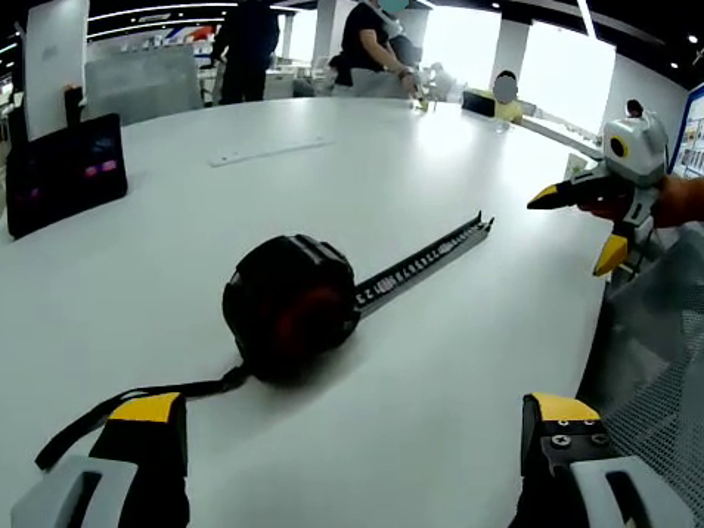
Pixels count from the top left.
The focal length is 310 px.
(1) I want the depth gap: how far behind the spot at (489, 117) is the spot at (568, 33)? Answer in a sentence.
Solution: The camera's distance to the spot at (568, 33) is greater than its distance to the spot at (489, 117) by 4.0 ft.
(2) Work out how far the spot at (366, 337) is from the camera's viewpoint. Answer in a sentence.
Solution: The range from the camera to the spot at (366, 337) is 0.8 ft.
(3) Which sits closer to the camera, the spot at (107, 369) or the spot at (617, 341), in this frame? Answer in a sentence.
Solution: Between the spot at (107, 369) and the spot at (617, 341), the one closer to the camera is the spot at (107, 369).
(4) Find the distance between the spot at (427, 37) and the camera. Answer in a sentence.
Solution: From where the picture was taken, the spot at (427, 37) is about 15.3 ft away.
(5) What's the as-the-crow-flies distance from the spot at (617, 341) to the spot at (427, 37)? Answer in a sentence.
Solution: Measured point to point, the spot at (617, 341) and the spot at (427, 37) are 20.7 ft apart.
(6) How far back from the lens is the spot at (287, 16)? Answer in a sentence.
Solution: From the lens, the spot at (287, 16) is about 16.4 ft away.
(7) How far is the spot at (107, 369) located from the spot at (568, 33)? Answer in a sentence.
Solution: The distance separating the spot at (107, 369) and the spot at (568, 33) is roughly 19.3 ft.
